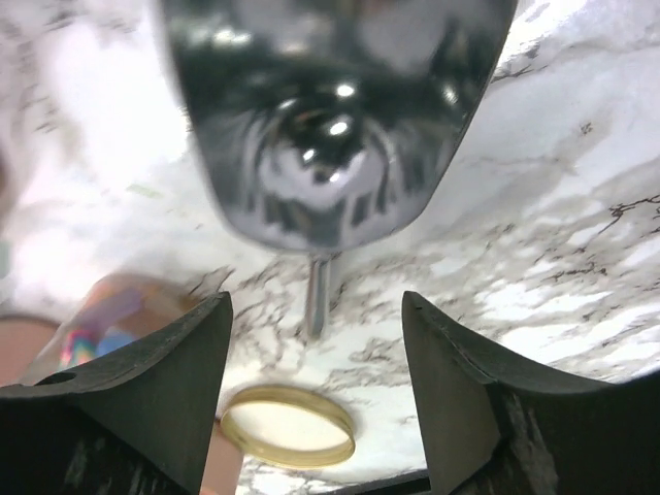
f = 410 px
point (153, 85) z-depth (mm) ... 133
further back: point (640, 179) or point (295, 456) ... point (295, 456)
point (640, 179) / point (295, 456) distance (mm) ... 265
